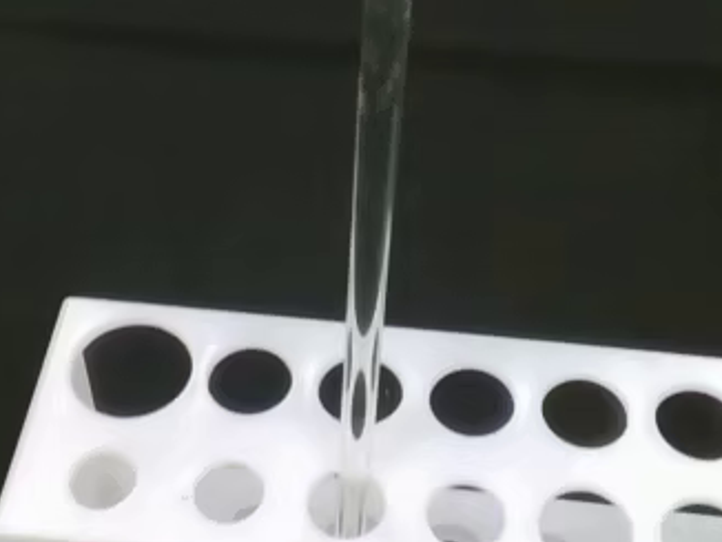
<question>how far between the spot at pixel (375,240) and the spot at pixel (452,7)
[meters] Round it. Leave out the unit.</question>
<answer>0.33</answer>
<question>Give me the range from the camera to the rod at (375,231). [meters] Round it. Leave out the unit.</question>
<answer>0.26</answer>
<question>What's the distance from my viewpoint to the spot at pixel (700,167)? [meters] Round it. Leave out the unit.</question>
<answer>0.52</answer>
<question>Estimate how far the spot at pixel (379,490) lies from the rod at (375,231) in the physical scene. [meters] Round it. Leave out the unit.</question>
<answer>0.09</answer>
<question>Of the two, the spot at pixel (60,286) and the spot at pixel (375,240), which is closest to the camera?</question>
<answer>spot at pixel (375,240)</answer>
<question>For this image, determine the depth of the spot at pixel (7,430). [meters] Round it. Leave out the unit.</question>
<answer>0.44</answer>
